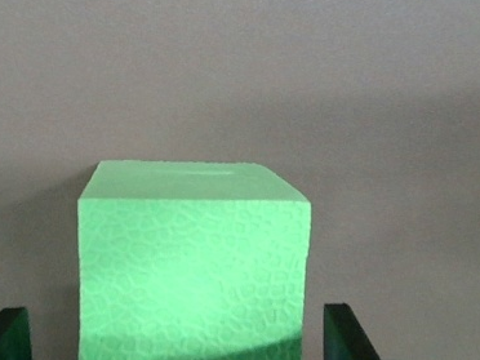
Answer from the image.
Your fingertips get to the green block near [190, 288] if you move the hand 5 mm to the right, 22 mm up and 30 mm back.
